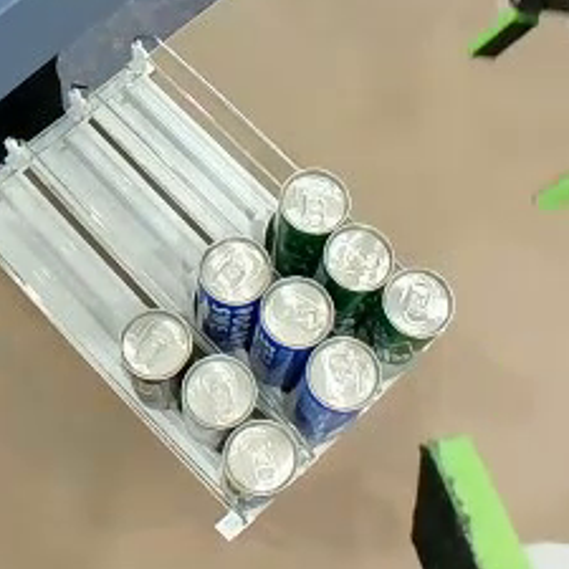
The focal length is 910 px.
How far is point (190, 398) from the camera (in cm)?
61.1
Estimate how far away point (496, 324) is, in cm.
75.7
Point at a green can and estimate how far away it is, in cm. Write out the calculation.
Pixel: (357, 264)
Edges: (321, 262), (379, 294)
Span in pixels = sqrt((379 - 321)^2 + (294 - 262)^2) = 66 px
Actual span: about 4.7 cm
Distance = focal length * actual span / span in pixels = 910 * 4.7 / 66 = 64.8 cm
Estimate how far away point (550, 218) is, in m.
0.798
